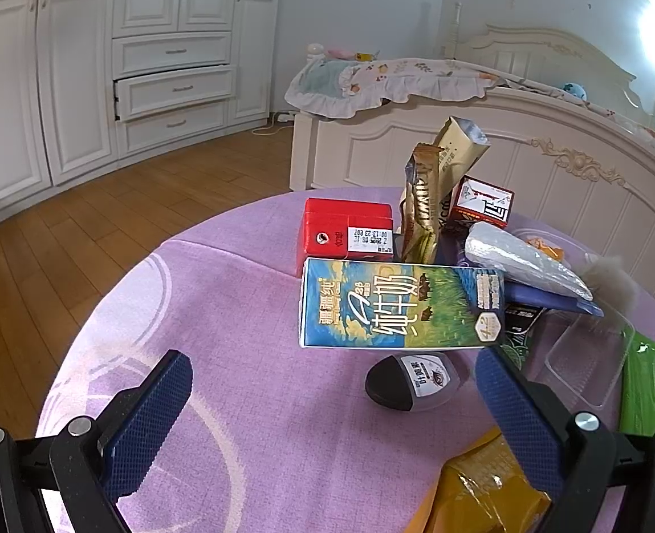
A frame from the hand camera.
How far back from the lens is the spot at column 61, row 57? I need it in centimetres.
111.5 centimetres
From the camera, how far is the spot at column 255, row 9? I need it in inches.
78.1 inches
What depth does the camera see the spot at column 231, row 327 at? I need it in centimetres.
21.6 centimetres
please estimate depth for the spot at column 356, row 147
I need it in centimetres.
119.5 centimetres
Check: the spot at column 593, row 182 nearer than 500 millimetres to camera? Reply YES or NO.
NO
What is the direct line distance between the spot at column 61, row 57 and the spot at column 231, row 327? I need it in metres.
1.861 metres
